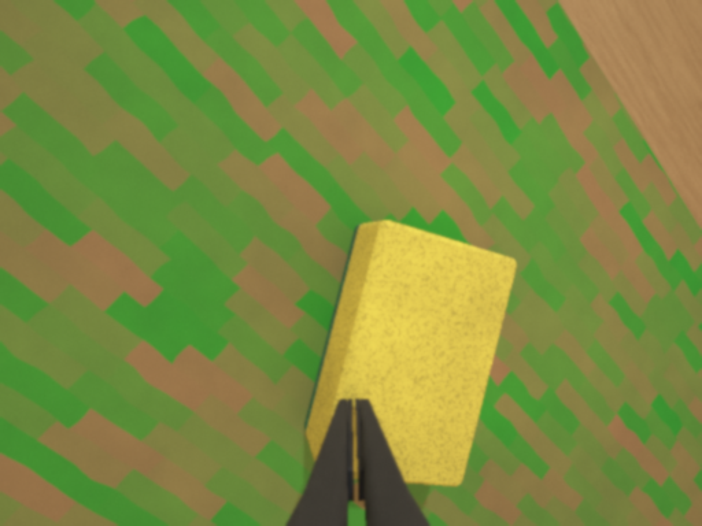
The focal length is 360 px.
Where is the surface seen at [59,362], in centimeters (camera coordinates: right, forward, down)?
(-12.0, 14.7, 4.1)

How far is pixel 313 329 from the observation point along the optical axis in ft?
0.577

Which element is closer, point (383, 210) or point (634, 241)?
point (383, 210)

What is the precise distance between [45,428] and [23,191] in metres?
0.097

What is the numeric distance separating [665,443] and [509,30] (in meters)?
0.292

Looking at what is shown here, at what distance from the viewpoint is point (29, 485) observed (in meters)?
0.147

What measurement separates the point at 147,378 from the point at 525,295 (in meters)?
0.202

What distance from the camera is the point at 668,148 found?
4.663ft

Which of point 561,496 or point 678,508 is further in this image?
point 678,508

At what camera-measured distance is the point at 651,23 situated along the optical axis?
135.8 centimetres

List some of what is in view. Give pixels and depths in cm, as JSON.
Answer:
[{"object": "sponge", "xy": [413, 345], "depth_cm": 14.9}]

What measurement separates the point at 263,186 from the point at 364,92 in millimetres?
68

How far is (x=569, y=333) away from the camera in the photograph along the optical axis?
221 mm

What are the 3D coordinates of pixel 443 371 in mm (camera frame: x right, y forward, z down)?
(40, 154, 47)

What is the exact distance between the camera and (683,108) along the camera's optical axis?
4.694 feet

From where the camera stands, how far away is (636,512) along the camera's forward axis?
0.247m

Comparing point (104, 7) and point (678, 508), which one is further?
point (678, 508)

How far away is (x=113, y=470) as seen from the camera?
0.155m
